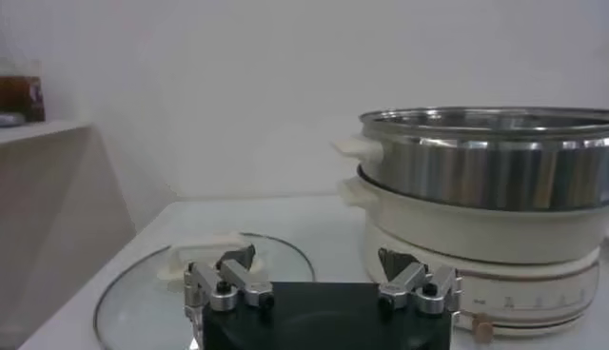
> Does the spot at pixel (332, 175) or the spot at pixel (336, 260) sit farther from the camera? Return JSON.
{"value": "spot at pixel (332, 175)"}
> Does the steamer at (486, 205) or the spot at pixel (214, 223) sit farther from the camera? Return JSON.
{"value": "spot at pixel (214, 223)"}
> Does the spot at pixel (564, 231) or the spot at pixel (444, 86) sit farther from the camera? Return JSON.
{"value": "spot at pixel (444, 86)"}
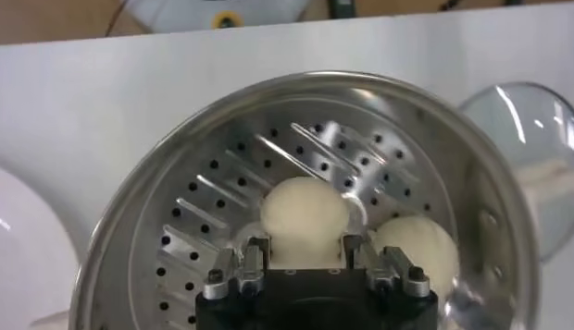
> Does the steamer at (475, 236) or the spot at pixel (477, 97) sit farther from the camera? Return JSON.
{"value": "spot at pixel (477, 97)"}
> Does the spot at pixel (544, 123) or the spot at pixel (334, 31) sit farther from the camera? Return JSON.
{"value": "spot at pixel (544, 123)"}
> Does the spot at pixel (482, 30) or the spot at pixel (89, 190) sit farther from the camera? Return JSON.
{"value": "spot at pixel (482, 30)"}
